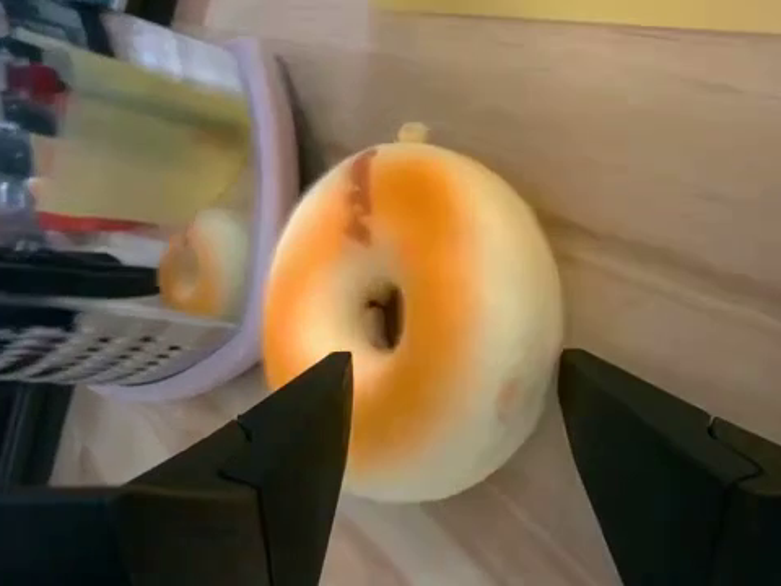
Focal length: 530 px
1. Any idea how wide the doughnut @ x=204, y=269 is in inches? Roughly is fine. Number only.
1
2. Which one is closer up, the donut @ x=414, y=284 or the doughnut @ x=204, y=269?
donut
